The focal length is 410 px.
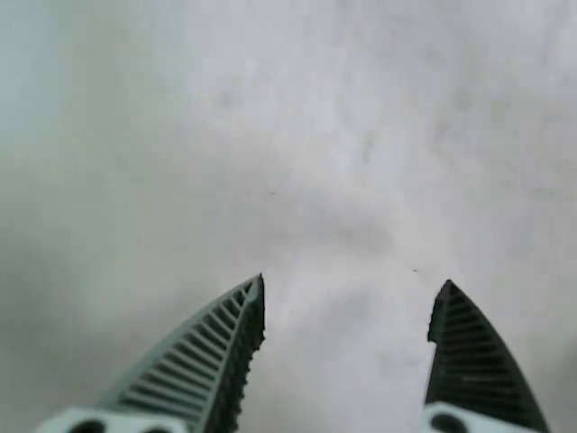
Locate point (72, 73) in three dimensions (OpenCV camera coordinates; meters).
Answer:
(-0.080, -0.053, 0.152)

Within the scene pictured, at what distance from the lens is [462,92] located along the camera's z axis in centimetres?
13.6

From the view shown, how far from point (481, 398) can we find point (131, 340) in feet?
0.42

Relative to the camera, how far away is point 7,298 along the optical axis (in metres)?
0.16

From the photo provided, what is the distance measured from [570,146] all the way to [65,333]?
196 mm

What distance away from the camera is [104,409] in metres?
0.08

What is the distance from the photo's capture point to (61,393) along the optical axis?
0.544 ft

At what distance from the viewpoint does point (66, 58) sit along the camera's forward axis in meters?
0.15

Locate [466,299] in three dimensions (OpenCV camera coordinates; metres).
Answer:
(0.047, 0.022, 0.107)

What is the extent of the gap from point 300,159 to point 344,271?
0.04m

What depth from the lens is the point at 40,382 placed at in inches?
6.55

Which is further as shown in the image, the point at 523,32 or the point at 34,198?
the point at 34,198

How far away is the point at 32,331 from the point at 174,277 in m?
0.07

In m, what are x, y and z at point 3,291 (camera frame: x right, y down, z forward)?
(-0.115, 0.030, 0.164)

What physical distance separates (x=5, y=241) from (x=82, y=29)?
0.09 m

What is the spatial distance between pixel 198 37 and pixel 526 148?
0.388ft

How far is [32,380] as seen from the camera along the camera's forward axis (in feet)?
0.55

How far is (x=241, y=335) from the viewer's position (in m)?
0.10

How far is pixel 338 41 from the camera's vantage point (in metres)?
0.14
